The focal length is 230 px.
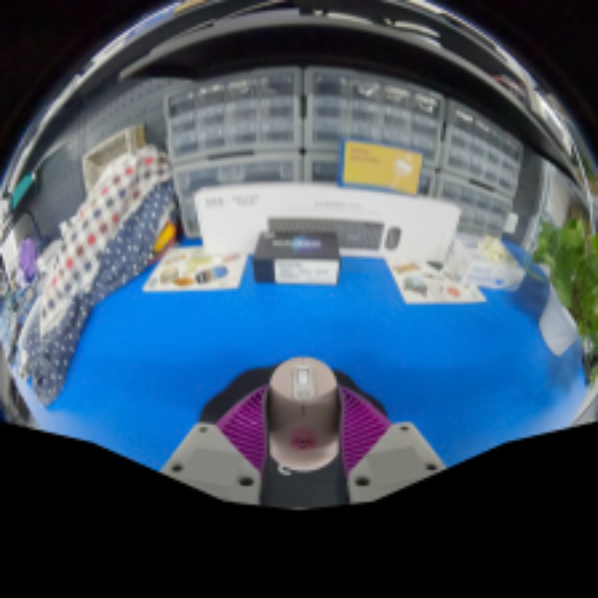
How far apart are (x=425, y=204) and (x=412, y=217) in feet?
0.13

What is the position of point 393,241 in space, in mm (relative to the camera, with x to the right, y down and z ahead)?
(194, -117, 445)

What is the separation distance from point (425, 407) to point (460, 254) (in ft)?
1.11

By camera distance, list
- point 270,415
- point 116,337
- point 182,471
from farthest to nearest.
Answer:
1. point 116,337
2. point 270,415
3. point 182,471

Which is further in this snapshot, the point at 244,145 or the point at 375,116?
the point at 244,145

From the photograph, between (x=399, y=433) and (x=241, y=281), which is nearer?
(x=399, y=433)

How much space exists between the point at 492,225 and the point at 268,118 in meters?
0.61

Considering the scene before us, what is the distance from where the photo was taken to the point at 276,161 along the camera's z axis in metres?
0.41

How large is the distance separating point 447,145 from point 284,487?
0.63 metres

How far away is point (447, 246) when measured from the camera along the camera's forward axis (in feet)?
1.46

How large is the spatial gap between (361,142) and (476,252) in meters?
0.33

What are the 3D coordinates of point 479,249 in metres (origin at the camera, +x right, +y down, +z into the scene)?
(0.395, -0.107, 0.390)

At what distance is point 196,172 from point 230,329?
0.35m

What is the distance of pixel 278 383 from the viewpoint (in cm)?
13.6

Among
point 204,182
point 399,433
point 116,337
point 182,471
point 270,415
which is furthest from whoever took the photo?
point 204,182

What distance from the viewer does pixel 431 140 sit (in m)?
0.34

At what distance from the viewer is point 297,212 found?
415 millimetres

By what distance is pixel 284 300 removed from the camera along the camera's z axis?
1.244 feet

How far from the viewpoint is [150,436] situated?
20.2 centimetres

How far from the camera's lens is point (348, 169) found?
35.2 centimetres

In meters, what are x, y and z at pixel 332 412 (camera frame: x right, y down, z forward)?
(0.020, 0.069, 0.128)

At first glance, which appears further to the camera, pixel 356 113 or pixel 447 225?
pixel 447 225

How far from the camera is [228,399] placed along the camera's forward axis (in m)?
0.25
